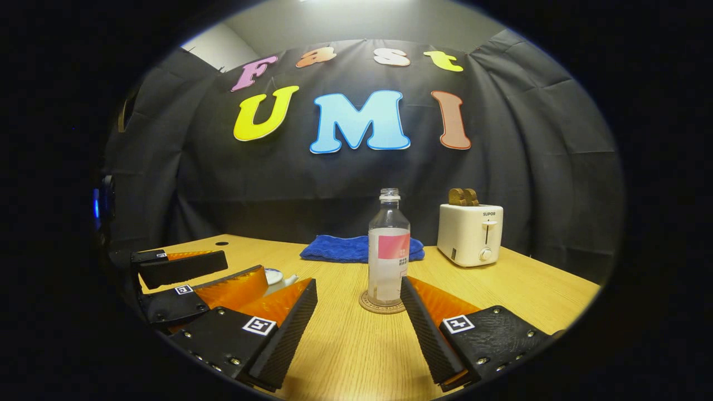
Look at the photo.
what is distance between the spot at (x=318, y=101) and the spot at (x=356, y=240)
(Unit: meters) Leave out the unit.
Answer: 0.631
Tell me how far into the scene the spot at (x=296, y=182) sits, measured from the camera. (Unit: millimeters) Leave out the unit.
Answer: 629
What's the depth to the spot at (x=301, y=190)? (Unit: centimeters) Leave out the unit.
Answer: 62.9
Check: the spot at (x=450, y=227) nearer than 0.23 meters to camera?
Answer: No.
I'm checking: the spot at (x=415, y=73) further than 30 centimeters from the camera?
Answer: Yes.
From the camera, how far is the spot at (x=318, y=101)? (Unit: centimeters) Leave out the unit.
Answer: 60.2
